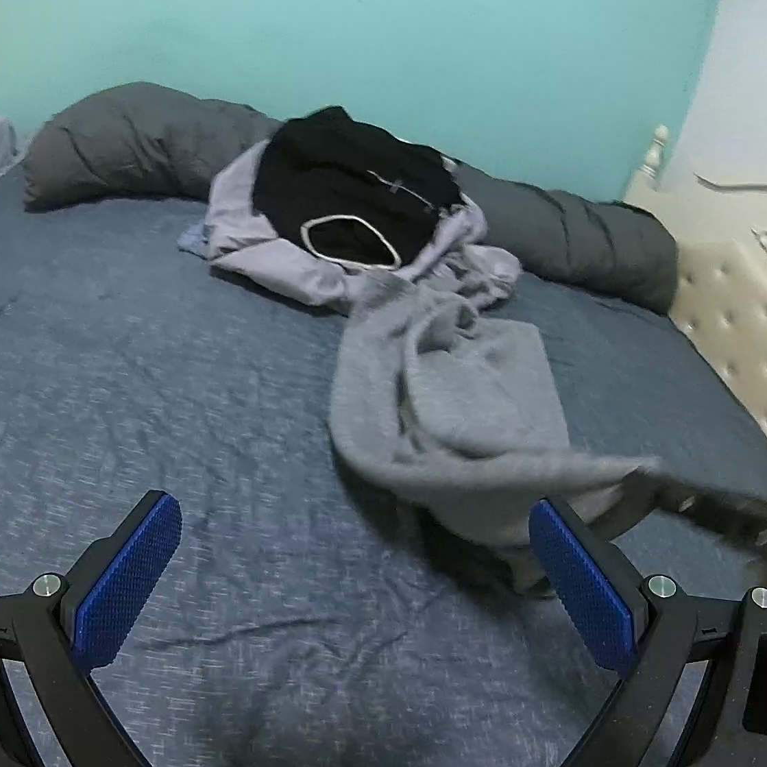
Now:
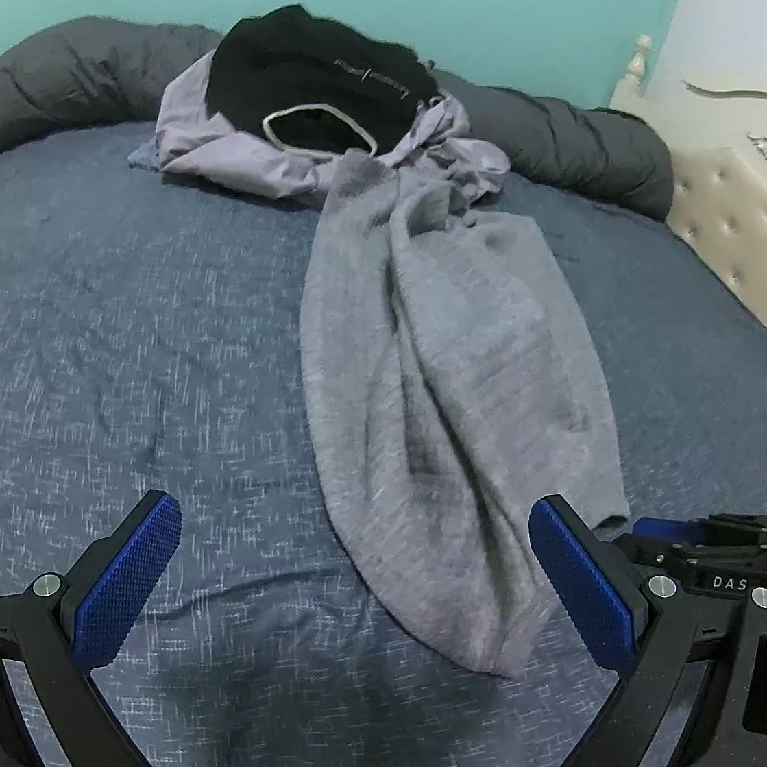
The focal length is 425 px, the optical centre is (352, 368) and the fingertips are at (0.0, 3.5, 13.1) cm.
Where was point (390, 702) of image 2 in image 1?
[369, 717]
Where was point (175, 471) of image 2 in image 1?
[221, 538]
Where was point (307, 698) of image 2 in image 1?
[308, 708]
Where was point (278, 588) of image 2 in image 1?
[294, 629]
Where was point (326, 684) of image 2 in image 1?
[323, 699]
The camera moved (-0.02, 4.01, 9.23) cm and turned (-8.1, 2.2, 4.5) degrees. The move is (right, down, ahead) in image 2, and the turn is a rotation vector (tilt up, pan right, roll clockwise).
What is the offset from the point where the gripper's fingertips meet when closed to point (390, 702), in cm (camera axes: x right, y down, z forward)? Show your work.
Match in image 1: (369, 717)
Lens distortion: too large to triangulate
Depth ≈ 16.8 cm
Right of the camera ≈ 2.0 cm
Down from the camera ≈ 17.3 cm
From the fingertips = (right, down, depth) - fingertips = (2.0, 17.3, 16.8) - (0.0, 3.5, 13.1) = (2.0, 13.8, 3.7) cm
Between the fingers? no
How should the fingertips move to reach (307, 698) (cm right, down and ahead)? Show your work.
Match in image 1: (308, 708)
Lens distortion: too large to triangulate
Depth ≈ 16.5 cm
Right of the camera ≈ -2.3 cm
Down from the camera ≈ 16.6 cm
From the fingertips = (right, down, depth) - fingertips = (-2.3, 16.6, 16.5) - (0.0, 3.5, 13.1) = (-2.3, 13.1, 3.4) cm
Between the fingers? no
